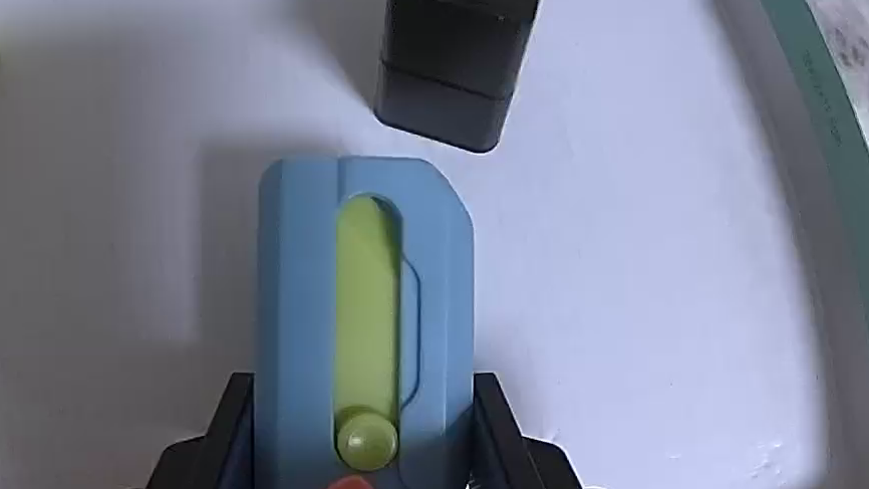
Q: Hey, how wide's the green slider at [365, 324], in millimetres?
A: Close to 11 millimetres.
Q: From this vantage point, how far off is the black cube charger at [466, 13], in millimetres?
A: Looks like 100 millimetres.
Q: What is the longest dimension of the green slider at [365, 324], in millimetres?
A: Around 48 millimetres long.
